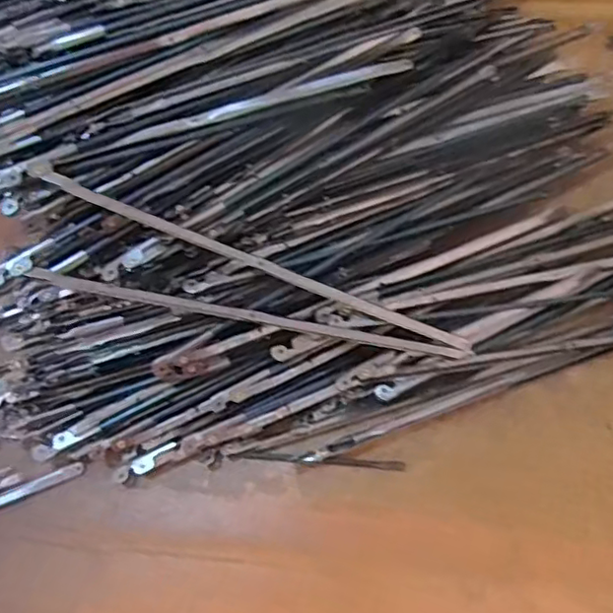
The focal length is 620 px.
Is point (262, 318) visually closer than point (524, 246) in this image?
Yes

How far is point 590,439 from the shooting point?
255 mm

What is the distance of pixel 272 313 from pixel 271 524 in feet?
0.284

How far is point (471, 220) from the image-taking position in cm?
27.6

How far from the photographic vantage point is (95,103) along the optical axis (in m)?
0.239

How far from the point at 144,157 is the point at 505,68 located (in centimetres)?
16.7

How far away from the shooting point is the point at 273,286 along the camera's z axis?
0.826 ft

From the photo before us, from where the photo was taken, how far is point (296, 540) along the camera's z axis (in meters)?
0.252

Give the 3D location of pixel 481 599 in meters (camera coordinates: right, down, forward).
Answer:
(0.068, 0.114, 0.239)

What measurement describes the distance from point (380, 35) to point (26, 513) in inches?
9.89

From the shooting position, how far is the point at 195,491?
0.845ft

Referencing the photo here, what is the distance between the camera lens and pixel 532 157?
28.2cm

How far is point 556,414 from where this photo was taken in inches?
10.23

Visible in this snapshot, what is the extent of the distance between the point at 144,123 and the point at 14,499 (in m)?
0.163

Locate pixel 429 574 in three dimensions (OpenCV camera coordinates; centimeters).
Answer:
(4.8, 10.6, 24.4)

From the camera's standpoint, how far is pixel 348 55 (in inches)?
10.33

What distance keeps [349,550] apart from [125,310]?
0.438 feet

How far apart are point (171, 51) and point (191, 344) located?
0.116 meters

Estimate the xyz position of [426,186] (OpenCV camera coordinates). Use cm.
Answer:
(5.2, -5.2, 27.0)

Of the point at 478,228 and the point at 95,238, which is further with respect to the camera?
the point at 478,228
